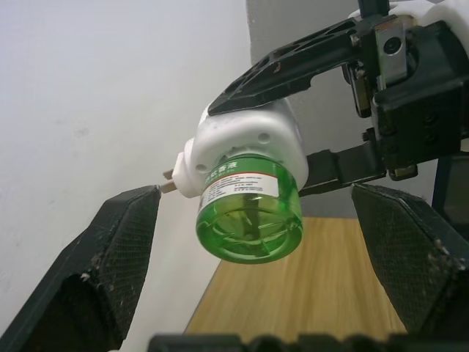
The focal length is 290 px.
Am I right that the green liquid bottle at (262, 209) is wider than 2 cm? Yes.
